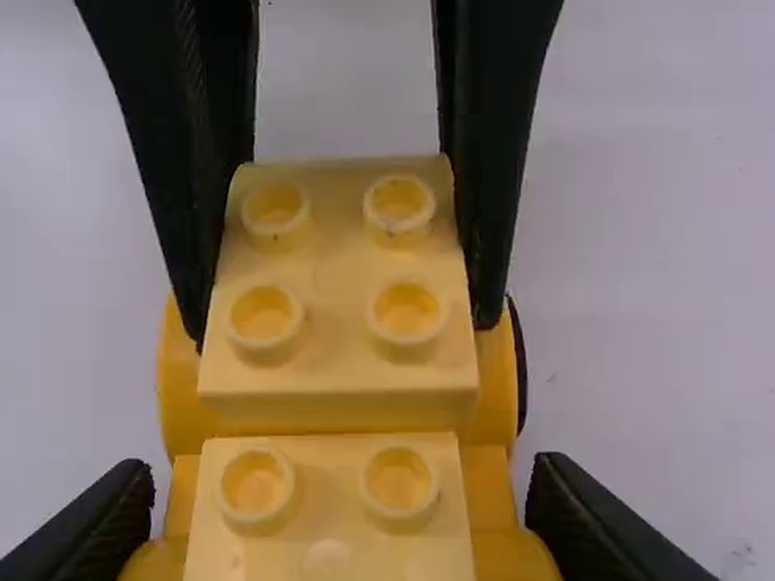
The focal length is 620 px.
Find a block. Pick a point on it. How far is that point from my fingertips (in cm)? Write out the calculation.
Where the fingertips would meet: pixel (350, 493), depth ~ 9.5 cm
Block: pixel (329, 536), depth ~ 7.0 cm
Ahead = object depth - fingertip depth = 7.0 - 9.5 = -2.5 cm
Right of the fingertips ~ -0.3 cm
Down from the fingertips ~ -0.4 cm
Total distance = sqrt(ahead**2 + right**2 + down**2) = sqrt((-2.5)**2 + (-0.3)**2 + (-0.4)**2) = 2.5 cm
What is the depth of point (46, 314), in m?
0.14
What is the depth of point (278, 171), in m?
0.09
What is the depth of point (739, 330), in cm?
13.1
